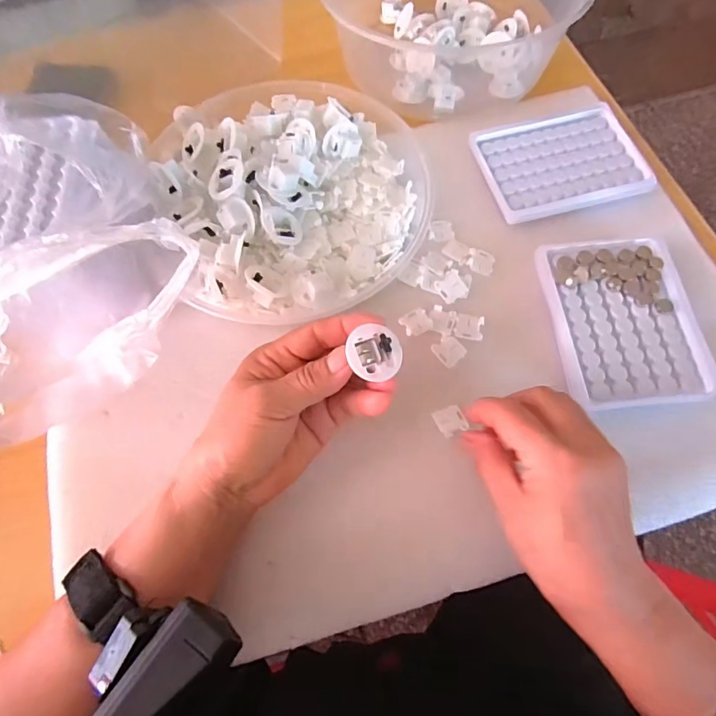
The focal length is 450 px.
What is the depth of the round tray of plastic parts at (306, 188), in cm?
36.2
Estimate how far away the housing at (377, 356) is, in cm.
25.6
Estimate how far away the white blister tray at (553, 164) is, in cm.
39.0
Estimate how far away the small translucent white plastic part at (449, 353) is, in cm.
33.3
